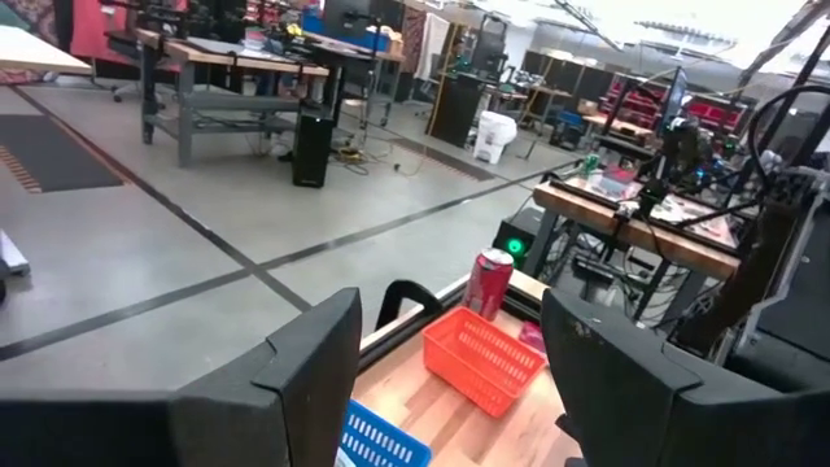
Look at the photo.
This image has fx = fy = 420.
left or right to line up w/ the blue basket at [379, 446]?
left
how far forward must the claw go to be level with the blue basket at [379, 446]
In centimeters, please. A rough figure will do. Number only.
23
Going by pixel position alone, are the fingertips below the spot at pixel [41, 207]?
yes
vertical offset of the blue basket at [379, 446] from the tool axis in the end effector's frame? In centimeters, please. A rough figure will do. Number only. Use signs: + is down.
29
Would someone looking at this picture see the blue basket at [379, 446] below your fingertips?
yes
